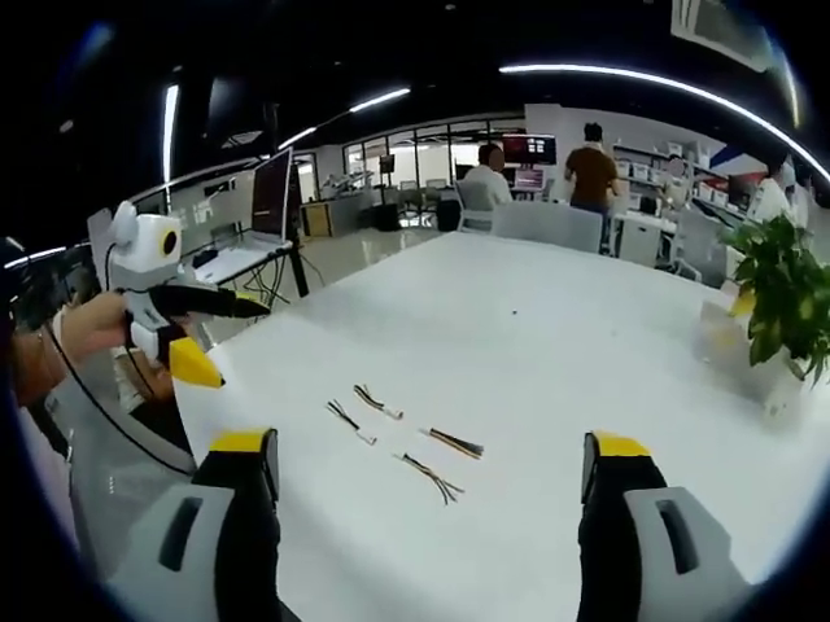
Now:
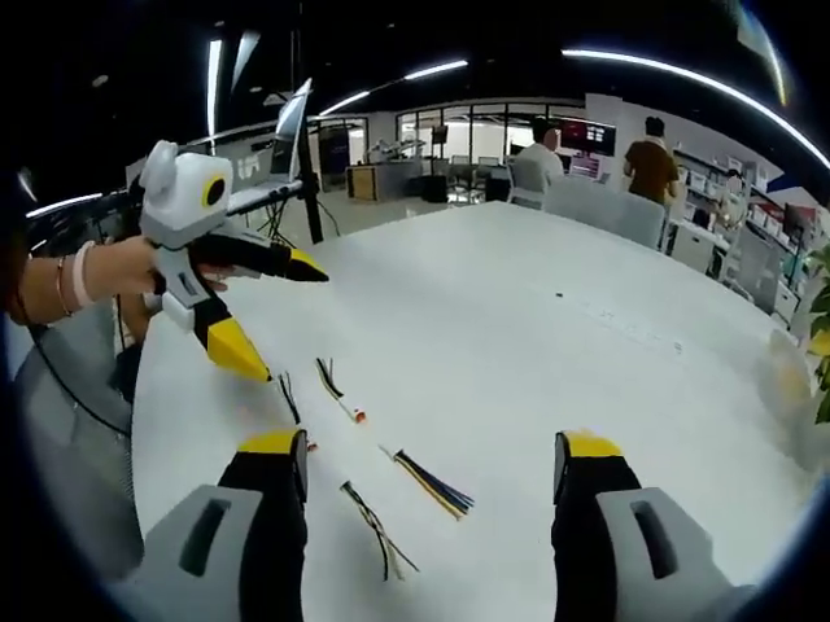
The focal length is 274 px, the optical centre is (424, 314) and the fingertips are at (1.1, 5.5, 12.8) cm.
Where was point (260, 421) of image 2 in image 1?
[327, 436]
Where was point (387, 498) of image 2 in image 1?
[433, 457]
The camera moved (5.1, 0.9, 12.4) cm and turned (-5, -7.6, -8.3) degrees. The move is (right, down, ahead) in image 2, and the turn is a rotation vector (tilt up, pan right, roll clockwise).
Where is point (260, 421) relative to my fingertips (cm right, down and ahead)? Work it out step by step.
Same point in image 1: (327, 436)
Lens distortion: too large to triangulate
Depth by eye ~ 20.1 cm
Right of the camera ~ -15.0 cm
Down from the camera ~ 9.7 cm
From the fingertips = (right, down, depth) - fingertips = (-15.0, 9.7, 20.1) - (1.1, 5.5, 12.8) = (-16.1, 4.2, 7.3) cm
Between the fingers? no
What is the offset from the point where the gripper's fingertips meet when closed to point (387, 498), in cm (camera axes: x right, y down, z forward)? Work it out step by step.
Same point in image 1: (433, 457)
Lens distortion: too large to triangulate
Depth by eye ~ 15.5 cm
Right of the camera ~ -2.6 cm
Down from the camera ~ 12.6 cm
From the fingertips = (right, down, depth) - fingertips = (-2.6, 12.6, 15.5) - (1.1, 5.5, 12.8) = (-3.7, 7.1, 2.7) cm
Between the fingers? no
